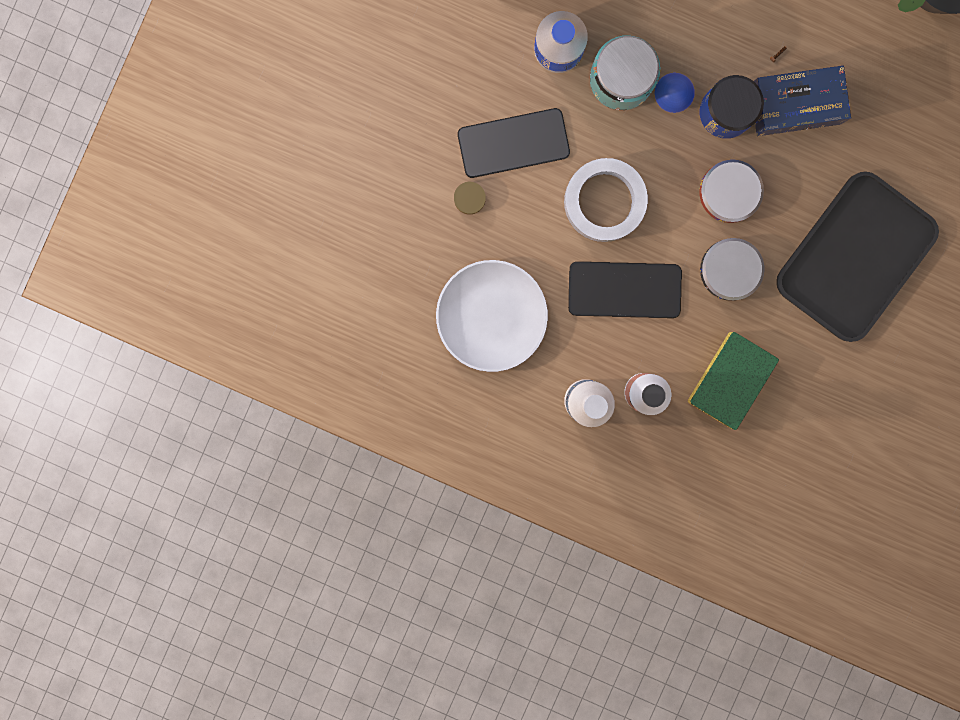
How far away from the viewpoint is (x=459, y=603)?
346.7 centimetres

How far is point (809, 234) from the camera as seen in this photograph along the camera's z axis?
267.9 centimetres

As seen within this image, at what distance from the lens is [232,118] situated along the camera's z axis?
8.831 feet

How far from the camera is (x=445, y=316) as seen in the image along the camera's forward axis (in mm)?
2677

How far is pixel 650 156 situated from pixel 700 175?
0.074 metres

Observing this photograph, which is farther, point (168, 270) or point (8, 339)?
point (8, 339)

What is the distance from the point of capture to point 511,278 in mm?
2681

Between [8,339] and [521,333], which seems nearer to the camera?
[521,333]

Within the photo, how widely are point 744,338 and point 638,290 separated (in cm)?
16.0

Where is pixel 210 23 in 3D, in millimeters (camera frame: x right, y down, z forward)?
(-372, -464, 2690)

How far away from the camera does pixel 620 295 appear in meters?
2.687

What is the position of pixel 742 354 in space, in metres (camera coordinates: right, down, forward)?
(0.357, -0.007, 2.657)

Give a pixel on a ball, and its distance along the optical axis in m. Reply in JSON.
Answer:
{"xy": [674, 92], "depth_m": 2.638}

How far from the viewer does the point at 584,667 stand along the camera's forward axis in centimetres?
346.9

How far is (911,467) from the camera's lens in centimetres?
269.8

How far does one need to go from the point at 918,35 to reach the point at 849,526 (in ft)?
2.245

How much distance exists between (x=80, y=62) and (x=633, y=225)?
1.271 m
